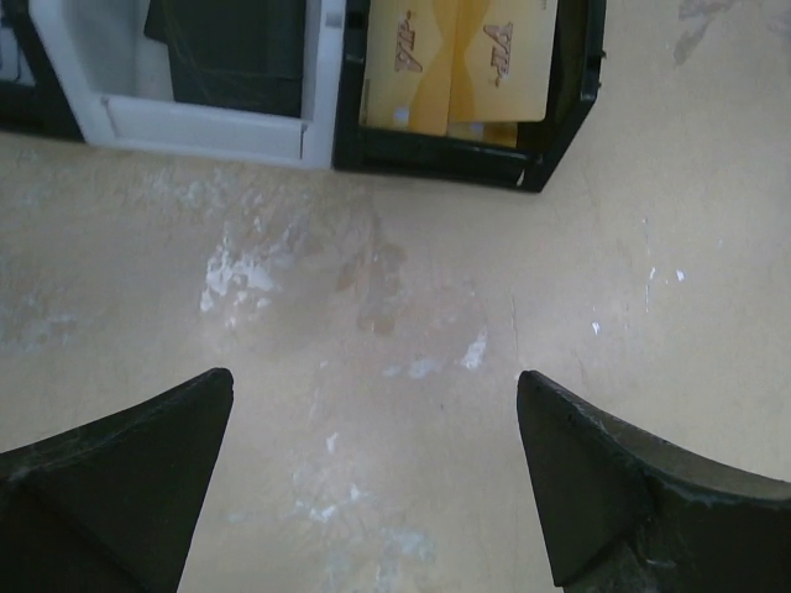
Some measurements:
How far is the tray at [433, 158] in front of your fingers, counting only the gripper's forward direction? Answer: Around 0.146 m
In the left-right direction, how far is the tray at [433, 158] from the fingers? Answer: Right 0.026 m
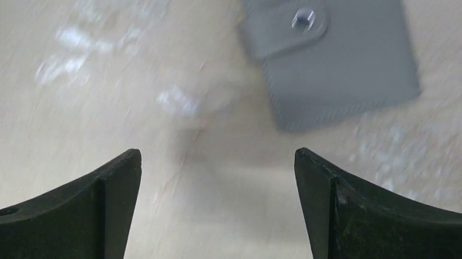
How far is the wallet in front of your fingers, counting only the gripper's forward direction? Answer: Around 0.053 m
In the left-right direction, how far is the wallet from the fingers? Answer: Right 0.066 m
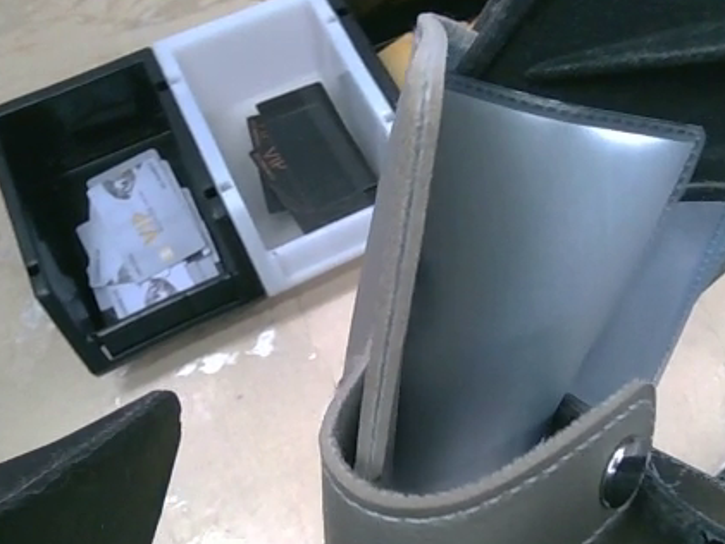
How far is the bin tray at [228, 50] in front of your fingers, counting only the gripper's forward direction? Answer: Around 0.358 m
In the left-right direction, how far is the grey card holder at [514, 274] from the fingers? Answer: Right 0.028 m
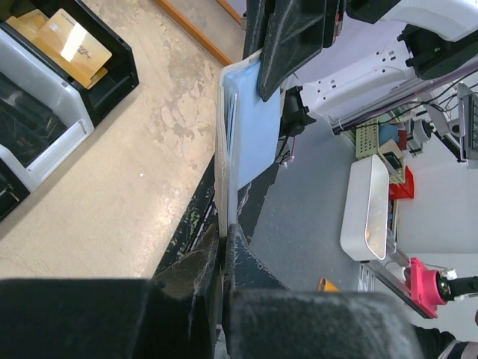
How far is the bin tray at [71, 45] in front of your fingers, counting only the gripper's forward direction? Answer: Around 0.350 m
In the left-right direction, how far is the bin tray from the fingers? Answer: Left 0.240 m
